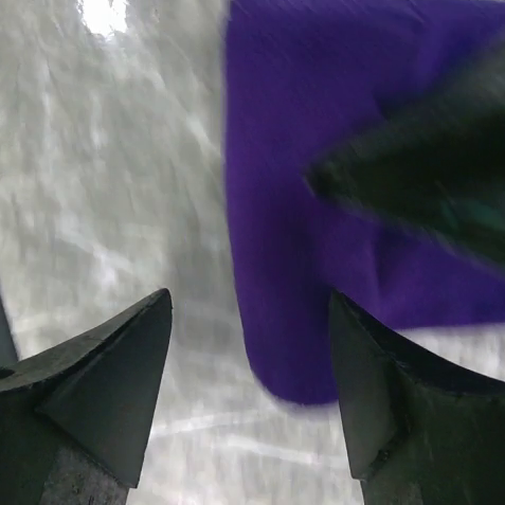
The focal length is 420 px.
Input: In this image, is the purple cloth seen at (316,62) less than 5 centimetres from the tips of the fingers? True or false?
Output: false
